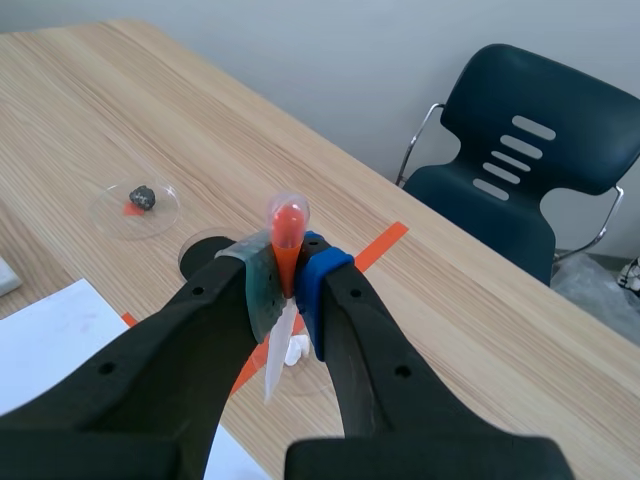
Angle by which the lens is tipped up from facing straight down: 42 degrees
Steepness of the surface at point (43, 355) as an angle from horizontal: 1 degree
